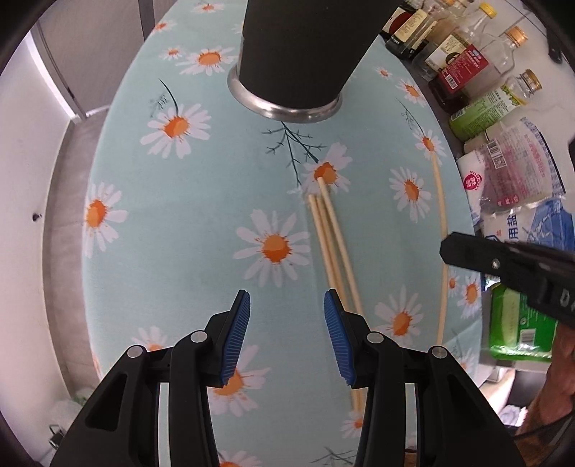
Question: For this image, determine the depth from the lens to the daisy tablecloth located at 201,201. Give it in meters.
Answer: 0.150

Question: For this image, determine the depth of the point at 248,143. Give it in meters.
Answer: 0.166

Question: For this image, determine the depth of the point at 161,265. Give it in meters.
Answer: 0.135

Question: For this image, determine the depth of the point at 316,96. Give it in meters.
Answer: 0.164

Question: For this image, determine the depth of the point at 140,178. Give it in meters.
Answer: 0.140

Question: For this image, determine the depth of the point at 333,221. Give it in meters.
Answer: 0.170

